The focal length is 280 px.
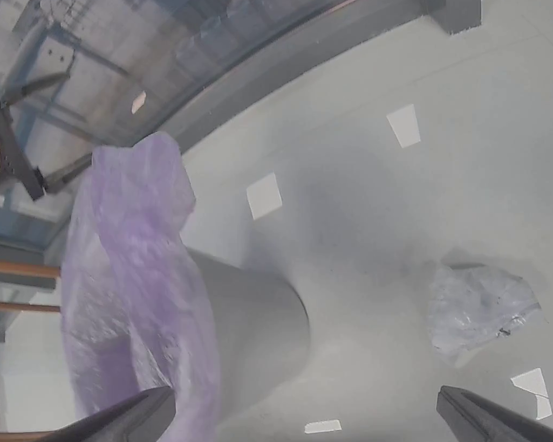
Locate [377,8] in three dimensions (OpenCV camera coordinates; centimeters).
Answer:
(16.9, -38.9, 42.3)

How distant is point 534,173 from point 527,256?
4.13 inches

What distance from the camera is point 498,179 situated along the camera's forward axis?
0.932 ft

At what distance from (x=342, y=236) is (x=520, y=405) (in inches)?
12.22

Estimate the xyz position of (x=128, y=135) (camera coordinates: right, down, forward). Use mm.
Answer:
(-394, -234, 699)

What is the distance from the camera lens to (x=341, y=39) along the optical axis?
1.537 feet

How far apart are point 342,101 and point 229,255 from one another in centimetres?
32.1

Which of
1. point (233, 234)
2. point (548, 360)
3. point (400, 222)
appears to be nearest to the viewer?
point (548, 360)

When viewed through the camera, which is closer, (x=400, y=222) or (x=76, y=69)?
(x=400, y=222)

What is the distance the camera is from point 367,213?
37.4cm

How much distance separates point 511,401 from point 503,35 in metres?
0.54

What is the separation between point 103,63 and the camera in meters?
0.50

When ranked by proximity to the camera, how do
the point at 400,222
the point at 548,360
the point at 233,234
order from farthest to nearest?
the point at 233,234, the point at 400,222, the point at 548,360

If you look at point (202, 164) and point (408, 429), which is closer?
point (408, 429)

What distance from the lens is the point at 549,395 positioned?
0.18 m

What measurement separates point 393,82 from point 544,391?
0.47 m

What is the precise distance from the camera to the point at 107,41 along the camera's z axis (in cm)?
46.3

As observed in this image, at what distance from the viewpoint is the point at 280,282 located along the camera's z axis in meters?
0.39

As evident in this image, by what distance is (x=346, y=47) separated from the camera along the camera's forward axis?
47.6 centimetres

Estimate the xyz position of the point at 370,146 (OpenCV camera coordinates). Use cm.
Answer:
(13.8, -11.3, 39.7)

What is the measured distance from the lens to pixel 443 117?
1.129ft

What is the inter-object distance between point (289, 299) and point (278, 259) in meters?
0.09
